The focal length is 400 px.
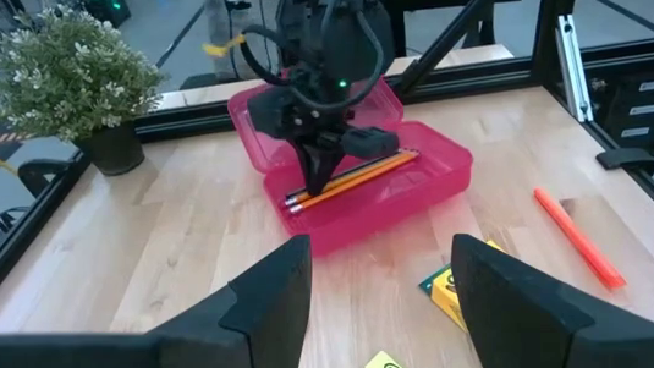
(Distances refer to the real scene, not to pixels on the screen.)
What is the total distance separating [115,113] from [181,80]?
261.5cm

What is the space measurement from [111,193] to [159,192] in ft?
0.243

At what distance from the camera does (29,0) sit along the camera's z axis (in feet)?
11.880

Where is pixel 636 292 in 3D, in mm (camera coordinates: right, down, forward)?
(262, 92, 318)

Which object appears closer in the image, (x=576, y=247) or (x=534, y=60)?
(x=576, y=247)

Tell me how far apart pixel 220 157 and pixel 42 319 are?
0.932 feet

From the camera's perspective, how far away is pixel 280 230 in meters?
0.451

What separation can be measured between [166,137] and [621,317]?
0.672 m

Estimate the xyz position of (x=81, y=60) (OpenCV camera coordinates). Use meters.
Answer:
(-0.286, -0.144, 0.474)

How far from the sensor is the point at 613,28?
2.465 meters

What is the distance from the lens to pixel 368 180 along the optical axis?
480mm

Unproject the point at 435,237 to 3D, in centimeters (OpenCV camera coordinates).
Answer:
(11.3, 5.6, 40.4)

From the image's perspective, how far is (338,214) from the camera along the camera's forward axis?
1.473 ft

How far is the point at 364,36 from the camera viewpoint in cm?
31.6

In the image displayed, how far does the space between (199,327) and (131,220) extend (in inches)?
19.82

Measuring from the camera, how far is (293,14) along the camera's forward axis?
0.350 meters

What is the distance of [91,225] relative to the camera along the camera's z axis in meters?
0.515

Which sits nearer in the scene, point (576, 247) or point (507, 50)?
point (576, 247)

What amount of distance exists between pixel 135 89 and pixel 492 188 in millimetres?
459

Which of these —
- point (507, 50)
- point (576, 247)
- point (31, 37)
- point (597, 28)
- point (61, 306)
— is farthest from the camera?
point (597, 28)

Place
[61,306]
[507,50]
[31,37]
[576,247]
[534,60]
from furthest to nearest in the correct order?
[507,50] → [534,60] → [31,37] → [61,306] → [576,247]

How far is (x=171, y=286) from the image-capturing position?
41.5cm

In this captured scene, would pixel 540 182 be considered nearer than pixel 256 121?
No
